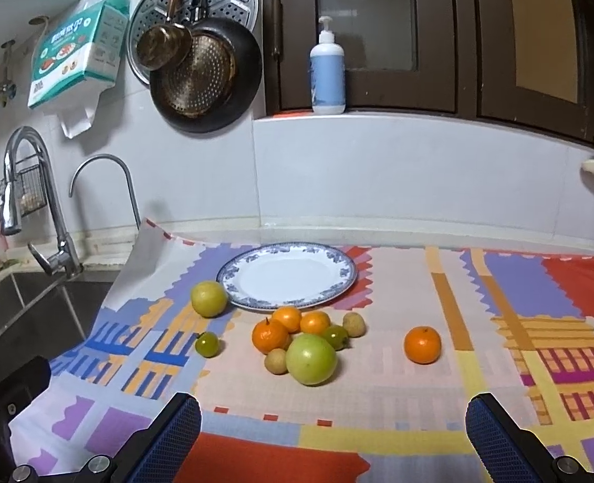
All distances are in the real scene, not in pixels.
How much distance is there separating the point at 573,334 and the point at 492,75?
478 millimetres

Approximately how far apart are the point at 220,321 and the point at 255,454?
0.210m

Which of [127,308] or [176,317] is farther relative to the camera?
[127,308]

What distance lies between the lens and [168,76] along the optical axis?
50.3 cm

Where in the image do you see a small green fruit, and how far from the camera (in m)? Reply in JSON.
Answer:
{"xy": [207, 345], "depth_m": 0.341}

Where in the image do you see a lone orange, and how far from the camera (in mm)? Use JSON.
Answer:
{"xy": [422, 345], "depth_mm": 297}

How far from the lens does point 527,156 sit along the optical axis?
1.515 feet

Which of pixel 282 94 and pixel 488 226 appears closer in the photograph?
pixel 488 226

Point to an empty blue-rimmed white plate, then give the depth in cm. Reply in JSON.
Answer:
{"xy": [245, 292], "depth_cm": 47.0}

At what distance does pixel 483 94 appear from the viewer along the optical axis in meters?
0.498

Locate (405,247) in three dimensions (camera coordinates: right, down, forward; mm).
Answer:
(195, 8, 562)

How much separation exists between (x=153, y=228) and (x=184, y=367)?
34.8 cm

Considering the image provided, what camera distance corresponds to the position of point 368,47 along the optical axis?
53.3 cm

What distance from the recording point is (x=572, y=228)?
1.570 ft

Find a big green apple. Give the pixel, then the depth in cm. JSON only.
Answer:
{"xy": [311, 359], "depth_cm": 28.2}

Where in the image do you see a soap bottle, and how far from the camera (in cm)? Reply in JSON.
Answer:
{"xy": [327, 71], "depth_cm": 50.0}

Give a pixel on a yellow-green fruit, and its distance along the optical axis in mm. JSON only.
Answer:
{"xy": [208, 298], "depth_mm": 405}

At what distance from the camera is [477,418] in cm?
8.4

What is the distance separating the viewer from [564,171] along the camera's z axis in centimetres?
44.6

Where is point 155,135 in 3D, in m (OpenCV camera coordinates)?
(-0.292, -0.225, 0.599)

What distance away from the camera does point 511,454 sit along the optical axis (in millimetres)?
58

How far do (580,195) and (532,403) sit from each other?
18.57 inches

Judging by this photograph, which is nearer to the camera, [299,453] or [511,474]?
[511,474]
